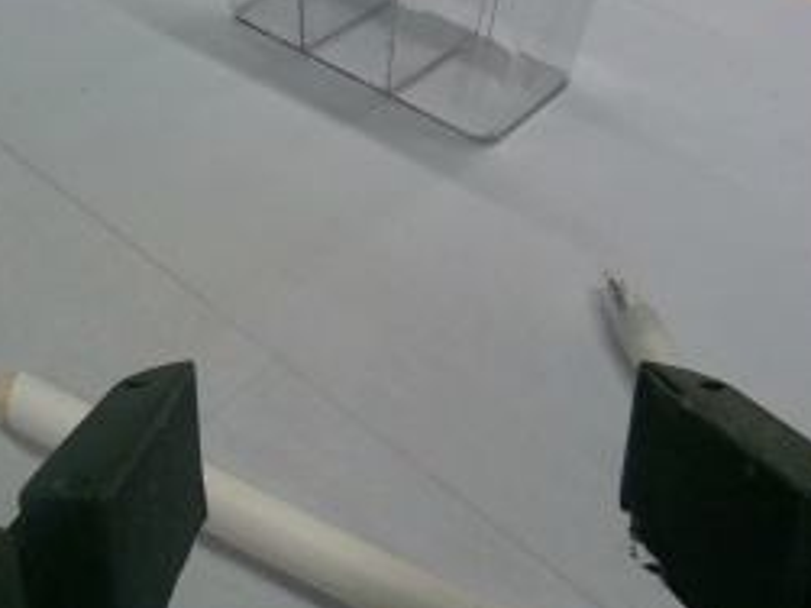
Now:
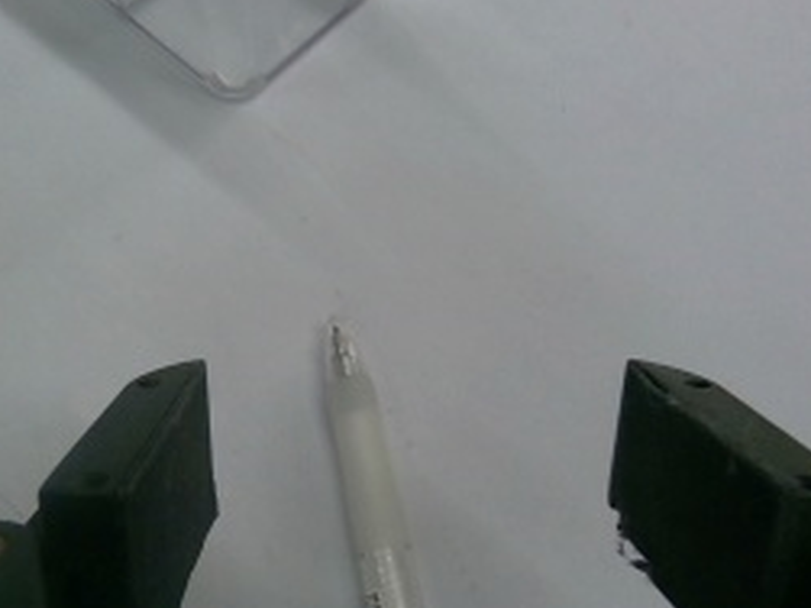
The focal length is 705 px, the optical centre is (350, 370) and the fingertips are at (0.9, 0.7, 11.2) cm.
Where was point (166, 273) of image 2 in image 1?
[452, 253]
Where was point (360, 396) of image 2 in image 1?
[645, 322]
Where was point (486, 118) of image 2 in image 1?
[685, 153]
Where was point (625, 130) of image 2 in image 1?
[801, 160]
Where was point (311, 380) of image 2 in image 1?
[594, 322]
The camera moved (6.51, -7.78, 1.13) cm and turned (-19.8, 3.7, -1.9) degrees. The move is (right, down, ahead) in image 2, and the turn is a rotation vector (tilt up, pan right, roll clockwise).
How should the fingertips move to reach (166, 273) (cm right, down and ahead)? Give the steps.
In image 1: (452, 253)
Lens distortion: small
Corrected for the turn = (452, 253) rotated by (19.8, -3.7, 1.9) degrees = (424, -19)
Parallax in y = -19 − 273 = -292 px
Pixels from centre = -19 − 370 = -389 px
Depth = (focal length × move down − pixels from centre × move ahead) ÷ parallax = (705 × (-7.78) − (-389) × 1.13) ÷ (-292) = (-5484.9 − (-439.57)) ÷ (-292) = -5045.33 ÷ (-292) = 17.3 cm
Right of the camera = (x − centre x) × depth ÷ focal length = (166 − 350) × 17.3 ÷ 705 = -4.5 cm
Down from the camera = (y − centre y) × depth ÷ focal length = (273 − 370) × 17.3 ÷ 705 = -2.4 cm
Offset = (right, down, depth) − fingertips = (-4.5, -2.4, 17.3) − (0.9, 0.7, 11.2) = (-5.4, -3.1, 6.1) cm
Would the fingertips close on that exact spot? no
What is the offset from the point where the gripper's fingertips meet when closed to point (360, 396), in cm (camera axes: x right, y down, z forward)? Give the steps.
In image 1: (645, 322)
Lens distortion: small
Corrected for the turn = (645, 322) rotated by (19.8, -3.7, 1.9) degrees = (621, 76)
Parallax in y = 76 − 396 = -320 px
Pixels from centre = 76 − 370 = -294 px
Depth = (focal length × move down − pixels from centre × move ahead) ÷ parallax = (705 × (-7.78) − (-294) × 1.13) ÷ (-320) = (-5484.9 − (-332.22)) ÷ (-320) = -5152.68 ÷ (-320) = 16.1 cm
Right of the camera = (x − centre x) × depth ÷ focal length = (360 − 350) × 16.1 ÷ 705 = 0.2 cm
Down from the camera = (y − centre y) × depth ÷ focal length = (396 − 370) × 16.1 ÷ 705 = 0.6 cm
Offset = (right, down, depth) − fingertips = (0.2, 0.6, 16.1) − (0.9, 0.7, 11.2) = (-0.7, -0.1, 4.9) cm
Would the fingertips close on that exact spot? no
